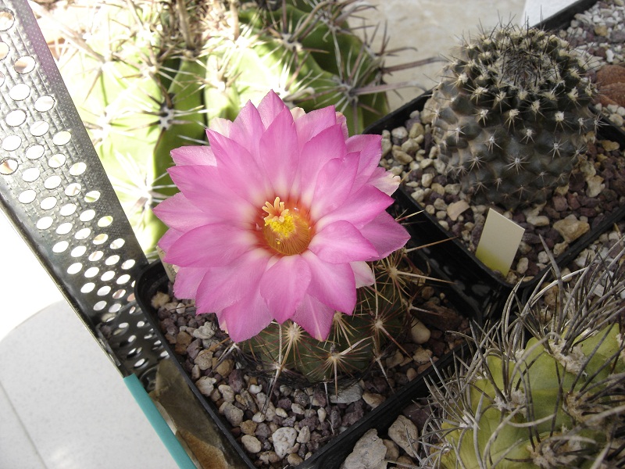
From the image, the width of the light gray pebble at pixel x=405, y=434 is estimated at 8 mm.
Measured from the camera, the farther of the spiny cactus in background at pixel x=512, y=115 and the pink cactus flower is the spiny cactus in background.
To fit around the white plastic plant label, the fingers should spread 14 mm.
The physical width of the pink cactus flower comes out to 71 mm.
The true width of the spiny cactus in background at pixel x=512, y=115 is 59 mm.
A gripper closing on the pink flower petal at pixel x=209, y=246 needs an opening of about 11 mm.
